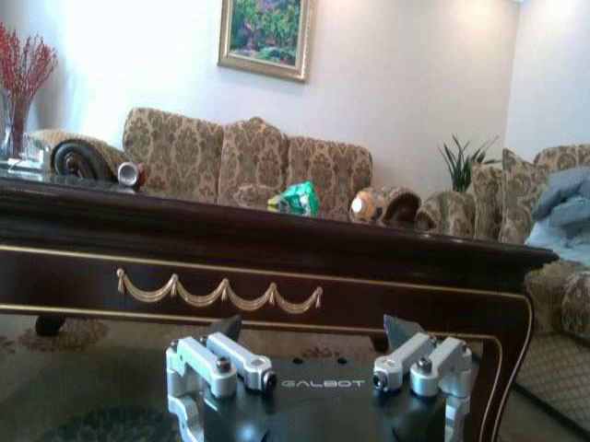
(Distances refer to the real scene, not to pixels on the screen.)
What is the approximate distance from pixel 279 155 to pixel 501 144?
2464 mm

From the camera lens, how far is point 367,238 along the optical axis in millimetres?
718

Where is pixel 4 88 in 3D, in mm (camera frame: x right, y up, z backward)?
(-2173, 754, -2206)

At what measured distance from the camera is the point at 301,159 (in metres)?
2.54

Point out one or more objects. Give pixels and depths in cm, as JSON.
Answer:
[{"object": "table", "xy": [259, 267], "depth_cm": 70.6}]

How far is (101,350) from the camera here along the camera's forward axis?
1.20 metres

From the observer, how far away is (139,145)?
2303 millimetres

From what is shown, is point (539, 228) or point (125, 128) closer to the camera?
point (539, 228)

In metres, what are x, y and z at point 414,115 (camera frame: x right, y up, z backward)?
(1.184, 0.836, -3.031)

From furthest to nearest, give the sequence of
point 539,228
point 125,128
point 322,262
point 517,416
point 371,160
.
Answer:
point 371,160
point 125,128
point 539,228
point 517,416
point 322,262

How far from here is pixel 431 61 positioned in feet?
9.95

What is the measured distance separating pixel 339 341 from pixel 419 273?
814 mm

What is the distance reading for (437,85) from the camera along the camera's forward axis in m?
3.06

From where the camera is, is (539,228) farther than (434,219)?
No

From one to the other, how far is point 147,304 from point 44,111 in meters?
2.66

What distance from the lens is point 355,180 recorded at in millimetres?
2591

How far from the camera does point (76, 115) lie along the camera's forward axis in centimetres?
251.1

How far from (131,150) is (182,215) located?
1.99 m
